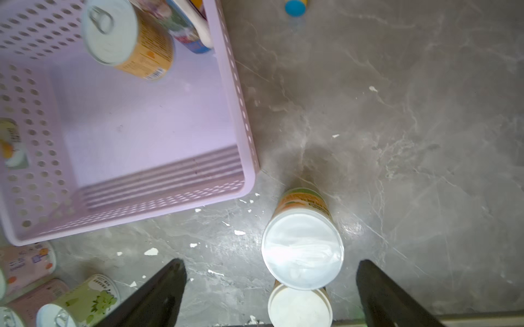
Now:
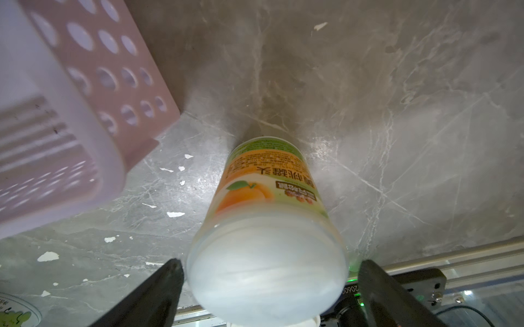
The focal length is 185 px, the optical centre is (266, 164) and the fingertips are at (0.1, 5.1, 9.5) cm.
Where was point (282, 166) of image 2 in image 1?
[312, 199]
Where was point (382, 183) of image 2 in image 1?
[383, 231]
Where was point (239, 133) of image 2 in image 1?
[288, 184]
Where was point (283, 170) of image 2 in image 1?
[312, 201]
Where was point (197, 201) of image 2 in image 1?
[255, 225]
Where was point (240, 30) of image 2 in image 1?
[296, 135]
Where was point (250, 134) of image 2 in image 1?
[295, 185]
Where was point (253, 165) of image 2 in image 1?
[297, 197]
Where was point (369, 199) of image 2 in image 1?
[374, 243]
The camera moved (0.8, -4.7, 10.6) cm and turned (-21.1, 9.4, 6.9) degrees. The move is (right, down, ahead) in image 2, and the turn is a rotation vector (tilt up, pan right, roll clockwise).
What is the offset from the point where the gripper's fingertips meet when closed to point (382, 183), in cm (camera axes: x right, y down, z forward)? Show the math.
Match in image 1: (383, 231)
Lens distortion: small
With the camera's turn undone = (383, 231) rotated by (21.1, -9.4, -6.9) degrees = (342, 147)
Disparity in x = 342 - 382 = -40 px
Pixels from centre = 342 - 266 = 76 px
Depth = (focal length * move right - pixels from centre * move ahead) / disparity = (185 * 0.8 - 76 * 10.6) / (-40) = (148 - 805.6) / (-40) = -657.6 / (-40) = 16.4 cm
Right of the camera = (x - centre x) * depth / focal length = (382 - 266) * 16.4 / 185 = 10.3 cm
Down from the camera = (y - centre y) * depth / focal length = (183 - 164) * 16.4 / 185 = 1.7 cm
Offset = (right, down, depth) - fingertips = (10.3, 1.7, 16.4) - (0.1, 5.1, 9.5) = (10.2, -3.4, 6.9) cm
Would the fingertips close on that exact spot? no
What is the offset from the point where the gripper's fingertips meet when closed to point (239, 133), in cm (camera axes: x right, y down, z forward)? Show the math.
Match in image 1: (288, 184)
Lens distortion: small, but non-square pixels can throw off triangulation
Depth by eye ≈ 14.8 cm
Right of the camera ≈ -2.1 cm
Down from the camera ≈ -2.3 cm
Offset = (right, down, depth) - fingertips = (-2.1, -2.3, 14.8) - (0.1, 5.1, 9.5) = (-2.2, -7.4, 5.3) cm
Would the fingertips close on that exact spot? no
